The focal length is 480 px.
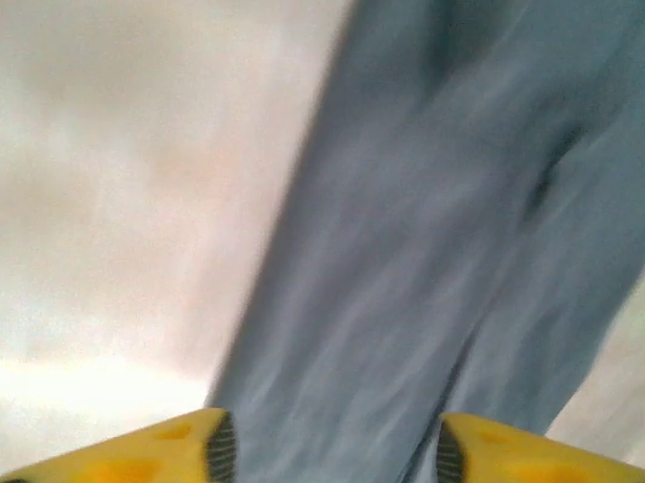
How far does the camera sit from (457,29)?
0.19 metres

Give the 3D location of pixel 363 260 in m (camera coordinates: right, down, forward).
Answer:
(0.017, 0.008, 0.202)

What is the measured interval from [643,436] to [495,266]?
11.20 inches

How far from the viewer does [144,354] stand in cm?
17.1

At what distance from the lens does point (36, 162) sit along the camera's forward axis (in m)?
0.14

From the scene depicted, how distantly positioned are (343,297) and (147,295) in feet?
0.26

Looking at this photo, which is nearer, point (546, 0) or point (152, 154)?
point (152, 154)

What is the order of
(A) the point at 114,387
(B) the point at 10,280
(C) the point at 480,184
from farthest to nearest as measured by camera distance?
(C) the point at 480,184 → (A) the point at 114,387 → (B) the point at 10,280

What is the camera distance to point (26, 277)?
0.15m

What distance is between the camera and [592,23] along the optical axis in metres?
0.22

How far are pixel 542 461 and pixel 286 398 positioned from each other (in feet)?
0.49

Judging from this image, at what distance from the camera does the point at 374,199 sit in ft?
0.64

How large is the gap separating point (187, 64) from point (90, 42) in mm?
27

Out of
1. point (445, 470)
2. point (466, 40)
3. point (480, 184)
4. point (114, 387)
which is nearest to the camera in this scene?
point (445, 470)

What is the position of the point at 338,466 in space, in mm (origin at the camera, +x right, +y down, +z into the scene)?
(8, 112, 232)

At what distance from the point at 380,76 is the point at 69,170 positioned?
111 millimetres

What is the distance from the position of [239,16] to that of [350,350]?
0.460ft

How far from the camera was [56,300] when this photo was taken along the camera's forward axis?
0.15 metres

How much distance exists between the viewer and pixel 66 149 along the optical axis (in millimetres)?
142

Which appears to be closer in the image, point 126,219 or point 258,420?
point 126,219

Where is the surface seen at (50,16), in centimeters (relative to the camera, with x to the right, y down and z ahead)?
(-7.3, -6.1, 13.1)

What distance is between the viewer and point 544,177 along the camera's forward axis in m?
0.24

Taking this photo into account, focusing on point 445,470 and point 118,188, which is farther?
point 118,188
